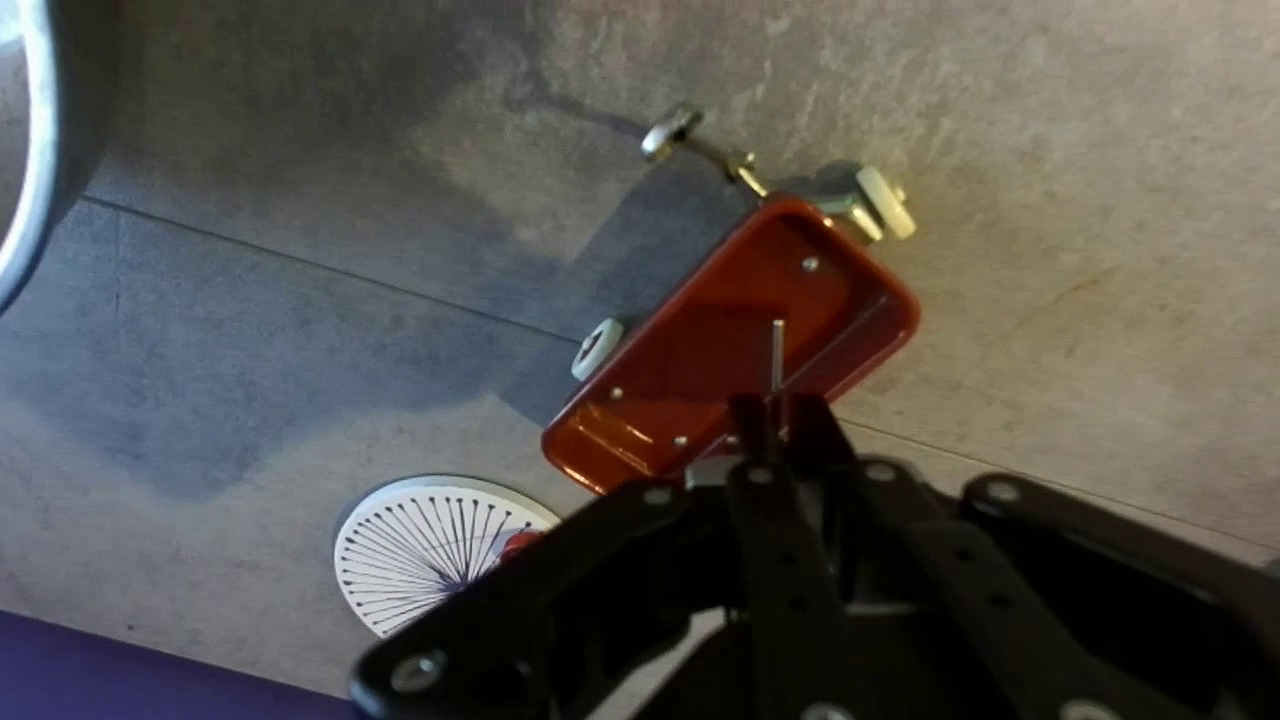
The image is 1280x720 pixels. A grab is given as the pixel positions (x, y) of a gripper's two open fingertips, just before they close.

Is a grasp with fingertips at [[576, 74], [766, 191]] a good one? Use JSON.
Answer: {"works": true}

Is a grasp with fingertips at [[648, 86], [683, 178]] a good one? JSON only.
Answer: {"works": true}

